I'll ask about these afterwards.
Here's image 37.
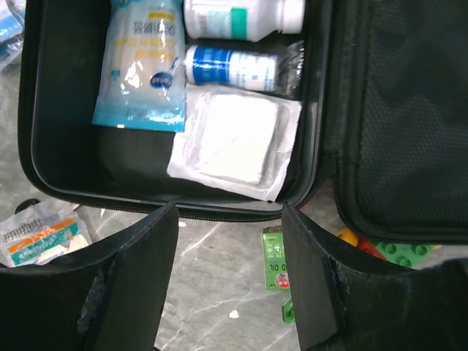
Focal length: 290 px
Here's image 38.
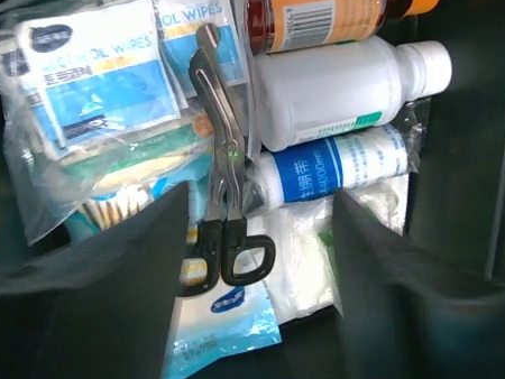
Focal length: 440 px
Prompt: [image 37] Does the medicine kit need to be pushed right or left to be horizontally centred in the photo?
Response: left

